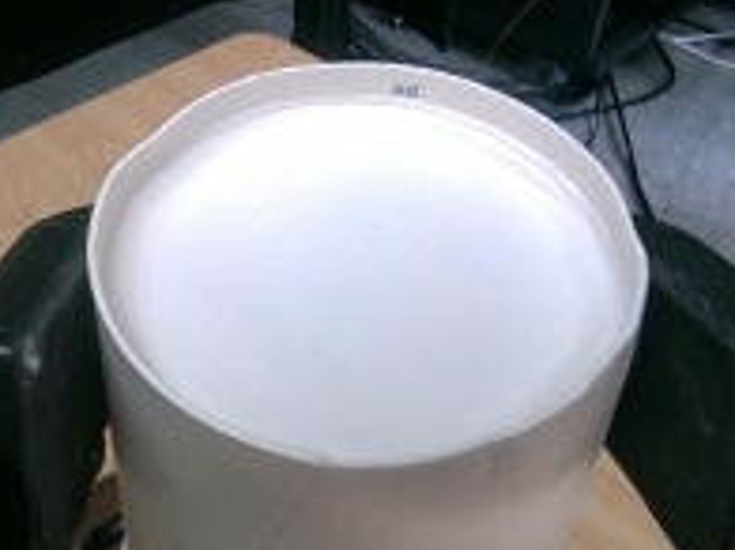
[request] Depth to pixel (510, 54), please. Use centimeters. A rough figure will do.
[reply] 171 centimeters.
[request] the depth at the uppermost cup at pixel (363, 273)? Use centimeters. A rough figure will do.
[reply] 8 centimeters.
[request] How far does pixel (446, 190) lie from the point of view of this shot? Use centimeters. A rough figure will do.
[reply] 9 centimeters.
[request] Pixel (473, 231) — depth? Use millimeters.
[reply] 87 millimeters.
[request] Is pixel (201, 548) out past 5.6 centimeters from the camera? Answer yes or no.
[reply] Yes.
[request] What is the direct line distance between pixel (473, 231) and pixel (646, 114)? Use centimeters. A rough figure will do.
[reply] 171 centimeters.
